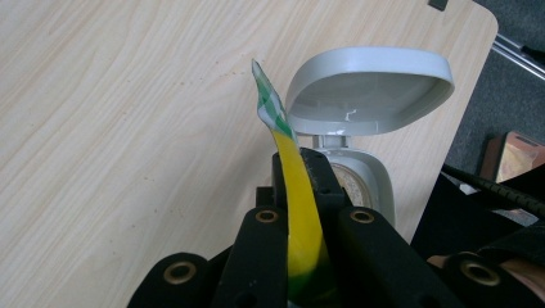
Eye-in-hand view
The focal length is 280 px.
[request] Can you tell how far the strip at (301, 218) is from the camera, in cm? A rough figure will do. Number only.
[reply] 8
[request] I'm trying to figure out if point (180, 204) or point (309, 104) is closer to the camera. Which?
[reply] point (309, 104)
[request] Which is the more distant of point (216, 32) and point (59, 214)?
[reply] point (216, 32)
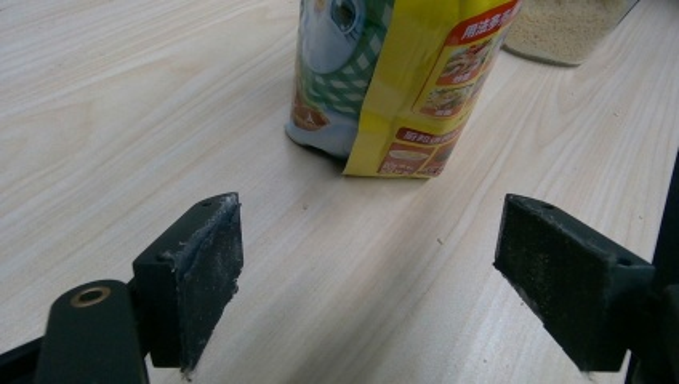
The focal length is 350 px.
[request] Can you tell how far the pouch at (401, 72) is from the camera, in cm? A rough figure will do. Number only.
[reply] 10
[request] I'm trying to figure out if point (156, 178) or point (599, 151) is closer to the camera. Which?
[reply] point (156, 178)
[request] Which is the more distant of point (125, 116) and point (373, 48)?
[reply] point (125, 116)
